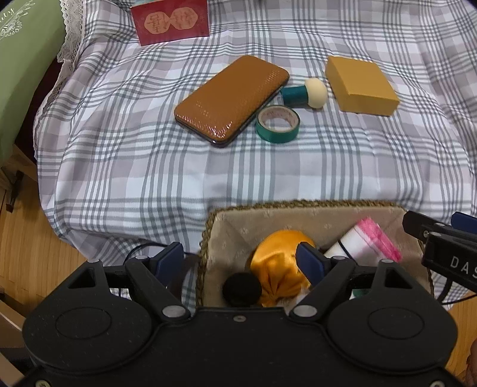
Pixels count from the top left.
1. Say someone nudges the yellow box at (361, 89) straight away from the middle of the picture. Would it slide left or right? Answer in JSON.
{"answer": "right"}
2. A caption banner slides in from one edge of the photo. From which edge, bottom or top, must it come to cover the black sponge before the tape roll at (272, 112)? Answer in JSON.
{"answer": "bottom"}
